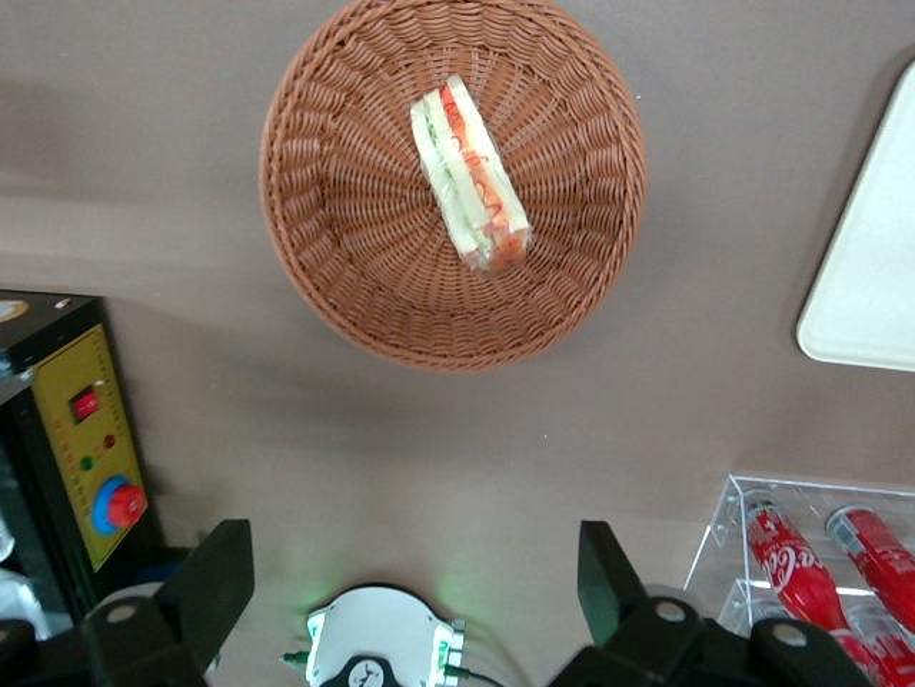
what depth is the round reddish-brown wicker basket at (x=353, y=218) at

I'd estimate 47.7 cm.

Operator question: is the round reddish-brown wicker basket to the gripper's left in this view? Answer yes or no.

yes

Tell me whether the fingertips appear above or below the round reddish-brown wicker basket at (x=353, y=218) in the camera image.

The fingertips appear below the round reddish-brown wicker basket at (x=353, y=218) in the camera image.

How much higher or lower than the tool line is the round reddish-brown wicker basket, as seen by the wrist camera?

11.2 cm up in the wrist view.

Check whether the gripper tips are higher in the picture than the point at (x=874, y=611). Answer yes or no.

Yes.

